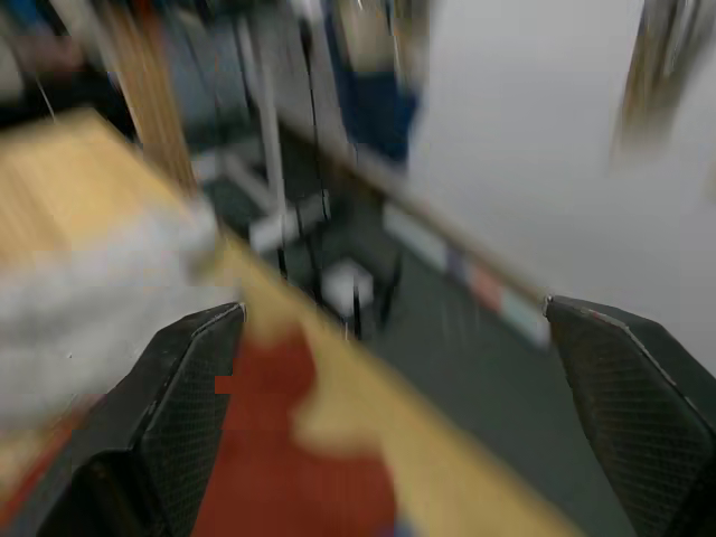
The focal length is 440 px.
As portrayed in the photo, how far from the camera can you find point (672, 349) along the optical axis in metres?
0.07

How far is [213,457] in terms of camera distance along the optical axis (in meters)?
0.08

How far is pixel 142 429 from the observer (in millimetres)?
59

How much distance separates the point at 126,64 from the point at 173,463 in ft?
1.74

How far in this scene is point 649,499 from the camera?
0.221 ft

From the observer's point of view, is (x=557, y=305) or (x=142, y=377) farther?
(x=557, y=305)

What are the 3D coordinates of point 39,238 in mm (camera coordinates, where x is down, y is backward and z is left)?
(-27, -437, 320)

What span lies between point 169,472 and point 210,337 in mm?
25

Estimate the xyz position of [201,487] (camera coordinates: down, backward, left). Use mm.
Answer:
(39, -76, 27)

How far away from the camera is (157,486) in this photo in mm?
61

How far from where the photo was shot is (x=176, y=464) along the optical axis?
67mm

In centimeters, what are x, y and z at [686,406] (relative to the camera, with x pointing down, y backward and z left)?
(2.0, -6.1, -4.6)

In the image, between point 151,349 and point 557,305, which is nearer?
point 151,349

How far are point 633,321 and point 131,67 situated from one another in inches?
21.66

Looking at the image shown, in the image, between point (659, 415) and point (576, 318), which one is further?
point (576, 318)

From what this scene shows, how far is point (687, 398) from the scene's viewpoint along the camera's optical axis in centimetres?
6.1

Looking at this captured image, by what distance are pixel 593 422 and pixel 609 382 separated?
0.01m

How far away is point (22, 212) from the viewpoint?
0.47 metres

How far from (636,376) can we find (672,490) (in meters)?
0.02

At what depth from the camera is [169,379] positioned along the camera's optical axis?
0.220 ft

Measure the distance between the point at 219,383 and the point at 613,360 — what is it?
0.243ft
